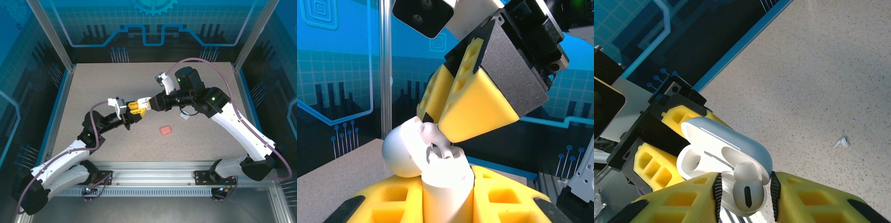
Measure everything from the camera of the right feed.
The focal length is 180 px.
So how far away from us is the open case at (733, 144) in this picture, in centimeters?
9.0 cm
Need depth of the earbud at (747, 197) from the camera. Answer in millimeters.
85 mm
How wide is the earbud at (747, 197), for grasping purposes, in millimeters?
15 mm
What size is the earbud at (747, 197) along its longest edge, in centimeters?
2.3 cm
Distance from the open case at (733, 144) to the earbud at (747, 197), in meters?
0.026 m
